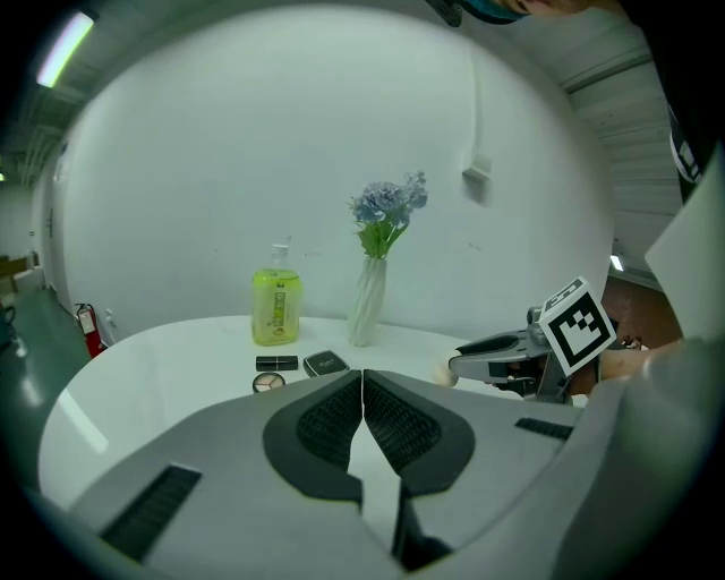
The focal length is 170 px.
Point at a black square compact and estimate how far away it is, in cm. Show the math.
Pixel: (325, 364)
Edge pixels: (303, 367), (341, 358)
Apparent span = sqrt((341 - 303)^2 + (367 - 358)^2) = 39 px
True span ≈ 7.2 cm
Distance = focal length * true span / apparent span = 170 * 7.2 / 39 = 31.4 cm
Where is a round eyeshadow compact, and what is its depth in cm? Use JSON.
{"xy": [269, 383], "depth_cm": 22.2}
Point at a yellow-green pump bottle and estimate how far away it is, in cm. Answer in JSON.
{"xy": [276, 306], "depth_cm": 30.8}
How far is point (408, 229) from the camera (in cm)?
48.7
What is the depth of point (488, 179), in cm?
46.1
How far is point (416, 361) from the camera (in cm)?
38.2
